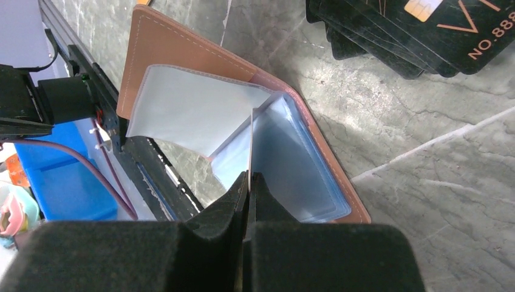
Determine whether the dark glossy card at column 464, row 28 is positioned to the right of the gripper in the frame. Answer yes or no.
Yes
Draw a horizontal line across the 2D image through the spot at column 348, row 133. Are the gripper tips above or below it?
Below
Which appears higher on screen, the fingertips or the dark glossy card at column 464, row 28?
The dark glossy card at column 464, row 28
